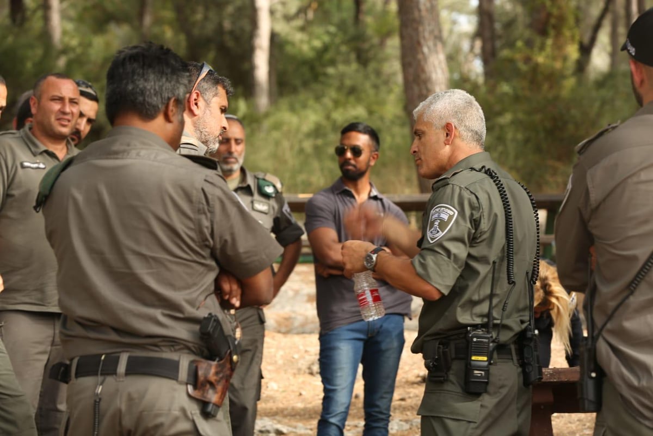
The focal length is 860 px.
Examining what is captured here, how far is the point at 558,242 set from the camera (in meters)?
3.21

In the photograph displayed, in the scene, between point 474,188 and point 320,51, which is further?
point 320,51

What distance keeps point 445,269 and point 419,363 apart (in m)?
5.34

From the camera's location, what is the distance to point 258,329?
222 inches

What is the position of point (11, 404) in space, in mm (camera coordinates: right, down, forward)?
(-1523, 902, 4148)

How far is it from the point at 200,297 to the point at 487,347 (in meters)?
1.31

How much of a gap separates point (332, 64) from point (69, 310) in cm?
2623

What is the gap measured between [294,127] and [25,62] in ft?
20.2

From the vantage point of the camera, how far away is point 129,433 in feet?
9.93

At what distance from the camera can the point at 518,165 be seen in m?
14.9

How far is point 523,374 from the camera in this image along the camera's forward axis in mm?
3859

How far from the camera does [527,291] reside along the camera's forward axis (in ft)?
12.8

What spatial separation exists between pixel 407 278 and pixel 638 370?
109cm

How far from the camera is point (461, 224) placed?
3652 mm

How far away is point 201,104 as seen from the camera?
373 centimetres

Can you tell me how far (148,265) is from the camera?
3025 millimetres

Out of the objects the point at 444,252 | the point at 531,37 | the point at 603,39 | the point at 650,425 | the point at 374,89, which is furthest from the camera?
the point at 603,39

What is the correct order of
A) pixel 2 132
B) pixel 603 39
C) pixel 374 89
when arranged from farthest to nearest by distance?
1. pixel 603 39
2. pixel 374 89
3. pixel 2 132

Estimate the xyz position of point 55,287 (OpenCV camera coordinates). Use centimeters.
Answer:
(-160, 41, 507)

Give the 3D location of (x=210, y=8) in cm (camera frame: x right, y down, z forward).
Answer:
(-380, -683, 2805)

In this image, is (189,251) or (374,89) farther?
(374,89)

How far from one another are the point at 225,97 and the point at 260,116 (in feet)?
55.9

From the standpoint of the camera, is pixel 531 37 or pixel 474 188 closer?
pixel 474 188
